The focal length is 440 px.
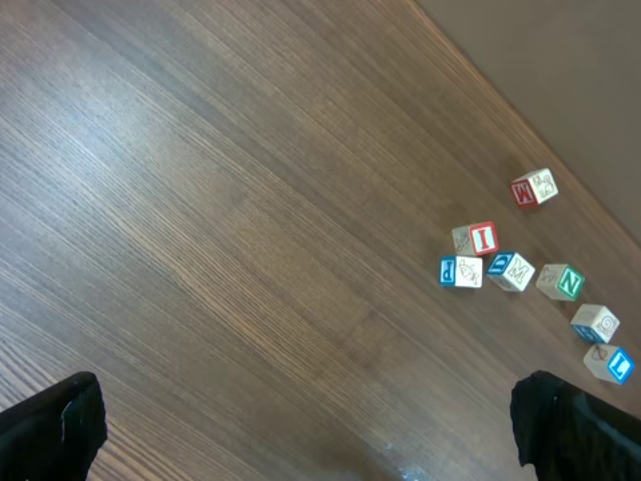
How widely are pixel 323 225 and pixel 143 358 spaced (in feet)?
0.665

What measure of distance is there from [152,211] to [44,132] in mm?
110

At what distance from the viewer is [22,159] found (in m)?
0.359

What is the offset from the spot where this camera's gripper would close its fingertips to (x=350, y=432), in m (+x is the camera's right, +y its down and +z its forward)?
(0.031, 0.151, 0.322)

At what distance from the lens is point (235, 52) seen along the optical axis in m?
0.417

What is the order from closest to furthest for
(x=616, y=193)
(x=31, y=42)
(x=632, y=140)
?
(x=31, y=42)
(x=632, y=140)
(x=616, y=193)

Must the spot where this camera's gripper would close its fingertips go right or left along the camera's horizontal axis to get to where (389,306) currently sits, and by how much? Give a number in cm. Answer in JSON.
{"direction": "right", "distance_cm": 7.1}

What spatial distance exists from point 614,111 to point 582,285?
0.182 m

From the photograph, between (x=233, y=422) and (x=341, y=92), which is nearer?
(x=233, y=422)

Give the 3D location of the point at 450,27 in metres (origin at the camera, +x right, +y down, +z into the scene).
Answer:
(0.144, -0.235, 0.478)

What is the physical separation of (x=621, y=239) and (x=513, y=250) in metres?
0.161

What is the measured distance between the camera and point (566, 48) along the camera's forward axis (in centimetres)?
41.3

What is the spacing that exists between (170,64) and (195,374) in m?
0.283

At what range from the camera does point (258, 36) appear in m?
0.424

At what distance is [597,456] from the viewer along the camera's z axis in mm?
71

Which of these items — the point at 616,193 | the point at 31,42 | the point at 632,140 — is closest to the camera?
the point at 31,42

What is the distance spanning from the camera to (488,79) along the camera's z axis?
494 millimetres

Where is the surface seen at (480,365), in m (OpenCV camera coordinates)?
(0.170, 0.133, 0.461)

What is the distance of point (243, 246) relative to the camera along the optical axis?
0.403m

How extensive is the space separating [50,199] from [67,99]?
0.089 metres

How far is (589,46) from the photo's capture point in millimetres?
398

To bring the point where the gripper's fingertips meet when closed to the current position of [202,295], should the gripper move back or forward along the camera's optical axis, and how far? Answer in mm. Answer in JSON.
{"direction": "forward", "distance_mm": 294}

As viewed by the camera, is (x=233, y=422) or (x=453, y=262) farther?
(x=453, y=262)

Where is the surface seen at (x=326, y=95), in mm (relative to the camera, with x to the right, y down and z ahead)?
(6, -146, 438)

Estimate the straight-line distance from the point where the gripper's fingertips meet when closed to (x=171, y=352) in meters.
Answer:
0.318

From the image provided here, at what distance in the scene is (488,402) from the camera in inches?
18.13

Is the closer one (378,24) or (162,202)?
(162,202)
